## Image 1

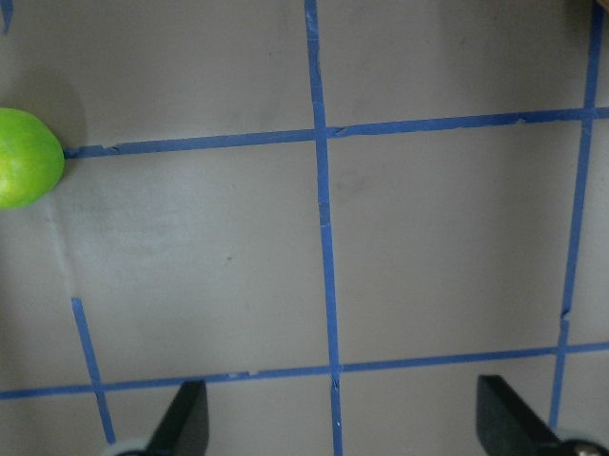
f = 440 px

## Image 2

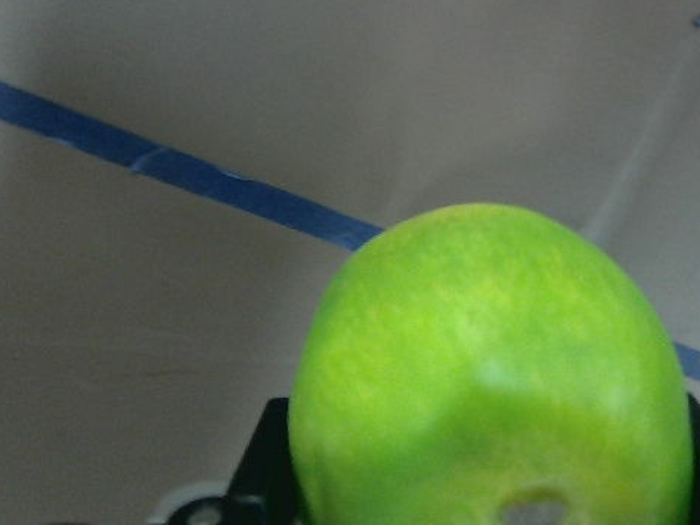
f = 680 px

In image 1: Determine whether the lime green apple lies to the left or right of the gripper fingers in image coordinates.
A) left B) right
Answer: A
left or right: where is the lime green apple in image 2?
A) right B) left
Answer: A
